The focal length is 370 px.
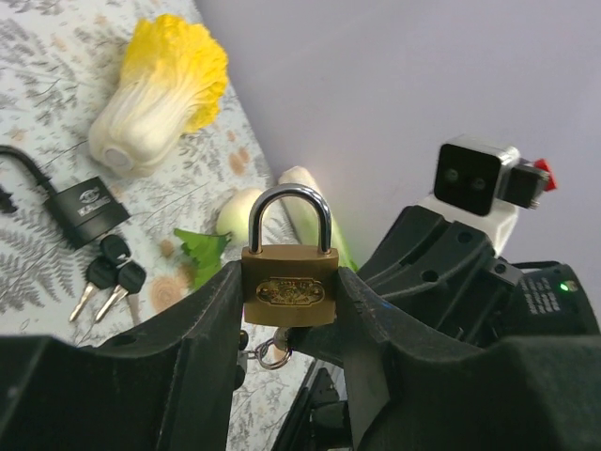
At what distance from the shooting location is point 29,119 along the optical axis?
0.321 meters

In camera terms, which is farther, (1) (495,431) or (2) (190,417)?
(2) (190,417)

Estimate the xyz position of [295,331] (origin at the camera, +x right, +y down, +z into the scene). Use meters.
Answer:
(0.001, 0.044, 0.158)

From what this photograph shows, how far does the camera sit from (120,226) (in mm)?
369

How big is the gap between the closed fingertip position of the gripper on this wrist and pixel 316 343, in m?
0.036

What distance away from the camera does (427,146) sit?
642mm

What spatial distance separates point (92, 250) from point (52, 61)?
0.195 m

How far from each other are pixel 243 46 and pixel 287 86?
4.53 inches

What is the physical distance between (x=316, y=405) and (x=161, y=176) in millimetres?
399

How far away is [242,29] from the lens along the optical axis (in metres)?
0.683

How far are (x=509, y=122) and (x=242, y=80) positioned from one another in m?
0.477

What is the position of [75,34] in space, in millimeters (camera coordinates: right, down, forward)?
(-237, -212, 396)

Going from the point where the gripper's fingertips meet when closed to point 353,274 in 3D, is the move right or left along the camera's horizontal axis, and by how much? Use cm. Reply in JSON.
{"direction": "right", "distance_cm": 2.2}

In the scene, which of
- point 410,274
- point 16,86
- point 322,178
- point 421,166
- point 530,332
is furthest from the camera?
point 322,178

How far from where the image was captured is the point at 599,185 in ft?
1.877

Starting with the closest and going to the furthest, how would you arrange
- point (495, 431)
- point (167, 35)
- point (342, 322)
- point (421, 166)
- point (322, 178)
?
point (495, 431) → point (342, 322) → point (167, 35) → point (421, 166) → point (322, 178)

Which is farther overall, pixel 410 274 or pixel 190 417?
pixel 410 274

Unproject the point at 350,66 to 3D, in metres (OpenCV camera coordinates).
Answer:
(0.101, -0.285, 0.643)

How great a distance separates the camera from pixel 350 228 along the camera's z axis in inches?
28.87

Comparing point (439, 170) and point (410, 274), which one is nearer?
point (410, 274)

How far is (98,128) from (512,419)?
383 millimetres

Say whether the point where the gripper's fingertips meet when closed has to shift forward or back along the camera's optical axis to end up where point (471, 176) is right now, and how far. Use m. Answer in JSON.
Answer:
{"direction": "forward", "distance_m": 0.077}

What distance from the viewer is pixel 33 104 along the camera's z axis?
328 mm

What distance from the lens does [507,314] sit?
226mm

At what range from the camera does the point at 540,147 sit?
1.917 feet

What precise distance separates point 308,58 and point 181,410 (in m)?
0.689

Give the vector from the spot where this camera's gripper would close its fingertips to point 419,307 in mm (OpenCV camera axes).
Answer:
(69, 24, 48)
